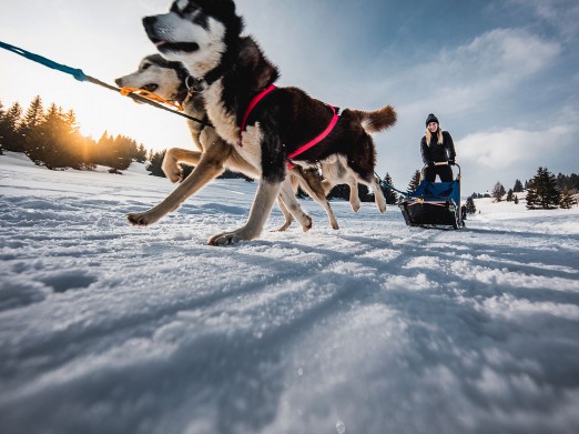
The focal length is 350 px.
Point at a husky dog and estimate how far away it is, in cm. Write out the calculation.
Position in the image: (274, 114)
Endpoints: (172, 6), (381, 210)
Size in pixels = √((381 − 172)² + (210 − 6)²) = 292 px
Real size ≈ 80.2 cm
Distance from the camera = focal length × real size ÷ size in pixels = 350 × 80.2 ÷ 292 = 96.1 cm
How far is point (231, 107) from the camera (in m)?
0.936
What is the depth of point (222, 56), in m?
0.954
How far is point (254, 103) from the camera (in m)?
0.937
